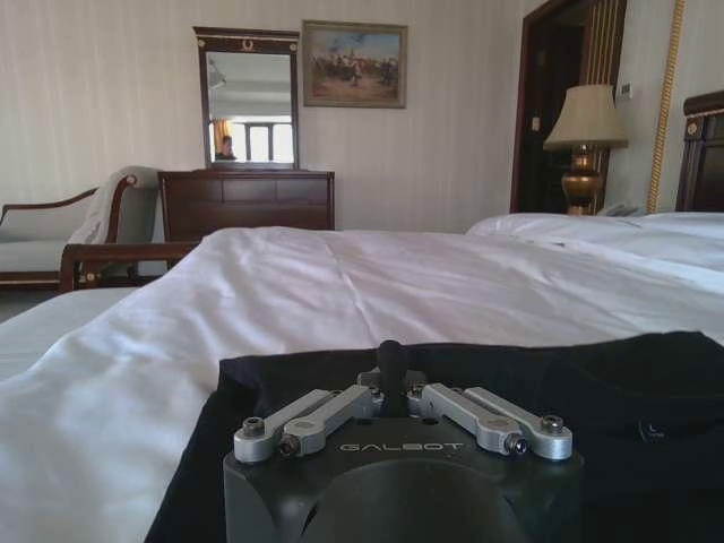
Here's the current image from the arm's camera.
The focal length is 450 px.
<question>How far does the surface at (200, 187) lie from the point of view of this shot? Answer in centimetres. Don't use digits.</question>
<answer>two hundred ninety-nine centimetres</answer>
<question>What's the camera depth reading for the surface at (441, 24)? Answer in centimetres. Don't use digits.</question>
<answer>three hundred forty-nine centimetres</answer>
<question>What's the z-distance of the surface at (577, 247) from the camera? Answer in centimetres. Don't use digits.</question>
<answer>one hundred twenty-five centimetres</answer>
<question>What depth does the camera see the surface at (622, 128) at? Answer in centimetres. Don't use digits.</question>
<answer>two hundred thirty-nine centimetres</answer>
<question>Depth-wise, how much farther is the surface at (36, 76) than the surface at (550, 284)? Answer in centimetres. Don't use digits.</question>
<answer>two hundred twenty-eight centimetres</answer>
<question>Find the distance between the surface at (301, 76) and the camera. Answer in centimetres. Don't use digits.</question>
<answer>three hundred thirty-nine centimetres</answer>
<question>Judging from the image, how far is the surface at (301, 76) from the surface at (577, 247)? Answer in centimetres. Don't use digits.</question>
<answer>two hundred eighty centimetres</answer>
